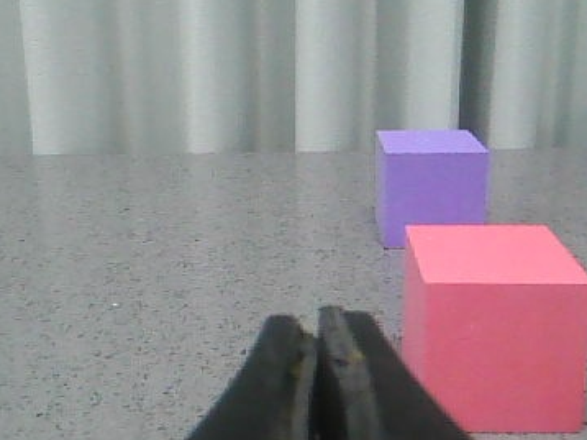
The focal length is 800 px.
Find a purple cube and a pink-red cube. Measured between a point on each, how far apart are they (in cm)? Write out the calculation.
Purple cube: pixel (432, 171), depth ~ 47.7 cm
Pink-red cube: pixel (497, 294), depth ~ 28.7 cm
Gap across the image ~ 4.7 cm
Depth gap = 47.7 - 28.7 = 19.0 cm
Straight-line distance = sqrt(gap across the image**2 + depth gap**2) = sqrt(4.7**2 + 19.0**2) = 19.6 cm
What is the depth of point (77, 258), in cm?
47.5
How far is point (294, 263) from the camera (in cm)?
46.4
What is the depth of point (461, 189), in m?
0.481
